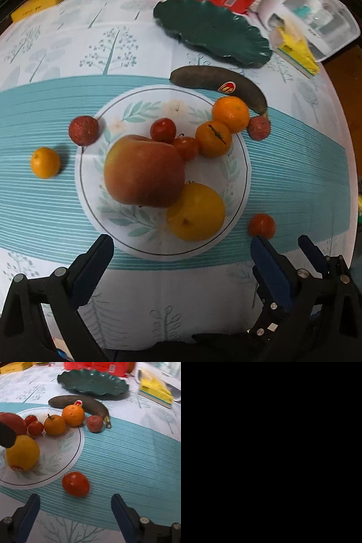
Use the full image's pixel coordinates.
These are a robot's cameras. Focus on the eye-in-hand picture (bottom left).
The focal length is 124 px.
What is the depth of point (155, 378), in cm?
30.1
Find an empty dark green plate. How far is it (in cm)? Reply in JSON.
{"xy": [92, 382], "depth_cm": 35.7}
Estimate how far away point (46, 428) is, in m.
0.206
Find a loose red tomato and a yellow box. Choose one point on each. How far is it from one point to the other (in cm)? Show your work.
Loose red tomato: at (75, 484), depth ≈ 15.0 cm
Yellow box: at (15, 366), depth ≈ 47.5 cm
Difference in the image plane ≈ 66.1 cm
Depth difference = 47.5 - 15.0 = 32.5 cm
Straight-line distance = √(difference in the image plane² + depth difference²) = √(66.1² + 32.5²) = 73.7 cm
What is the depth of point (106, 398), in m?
0.310
